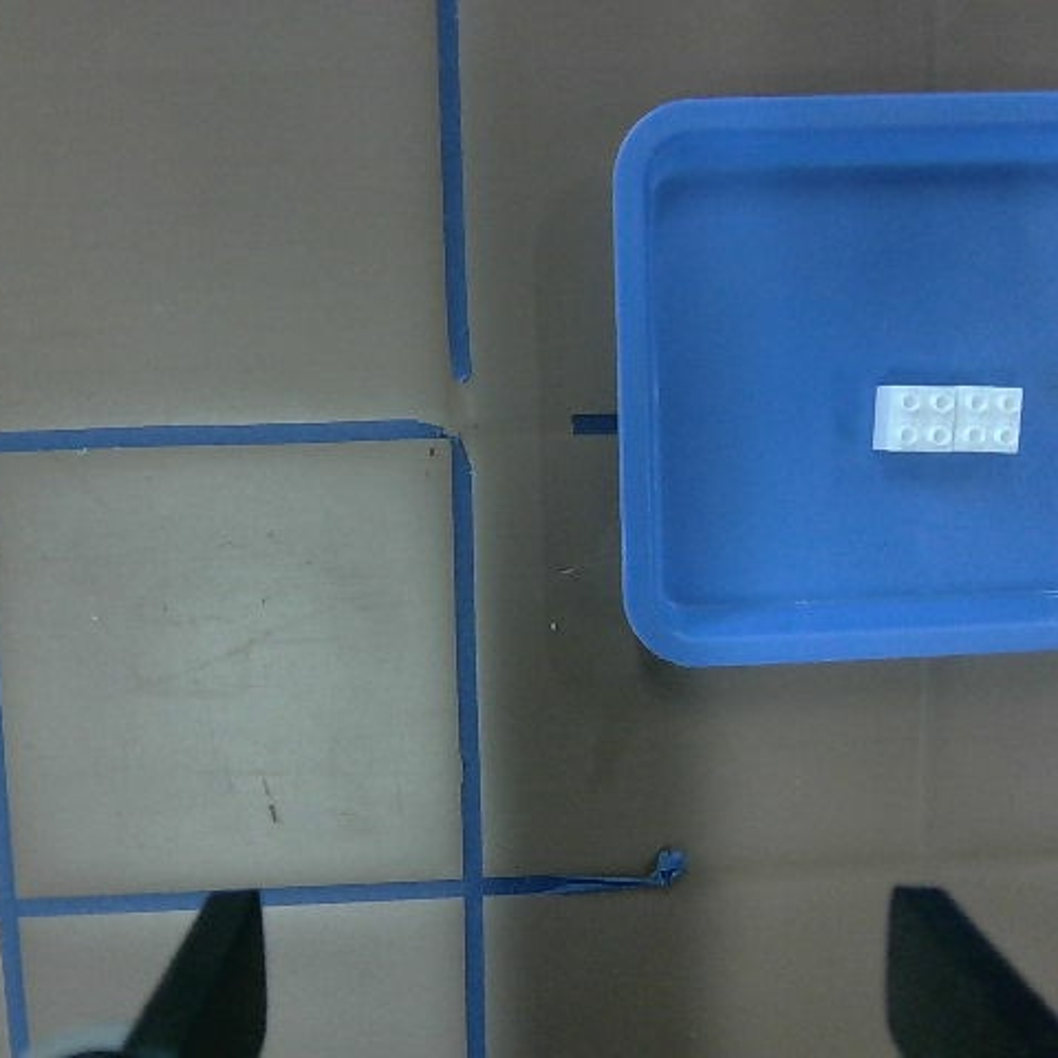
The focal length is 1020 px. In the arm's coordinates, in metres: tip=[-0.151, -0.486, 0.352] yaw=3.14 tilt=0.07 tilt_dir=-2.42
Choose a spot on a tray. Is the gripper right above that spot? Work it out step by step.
Tray: at (821, 252)
Where the gripper would land: (496, 599)
Gap right in the image ≈ 0.164 m
Gap up in the image ≈ 0.169 m
Image right, in the arm's axes = (cos(yaw), sin(yaw)) = (cos(3.14), sin(3.14)) = (-1.000, 0.002)
Image up, in the arm's axes = (-sin(yaw), cos(yaw)) = (-0.002, -1.000)
Move = gap right × image right + gap up × image up = 0.164 × (-1.000, 0.002) + 0.169 × (-0.002, -1.000) = (-0.164, -0.169) m
New position = tip + move = (-0.151, -0.486) + (-0.164, -0.169) = (-0.315, -0.655) m
Distance to move = √((-0.164)² + (-0.169)²) = 0.235 m
Lined up (within 0.02 m)? 0.235 ≥ 0.02, so no
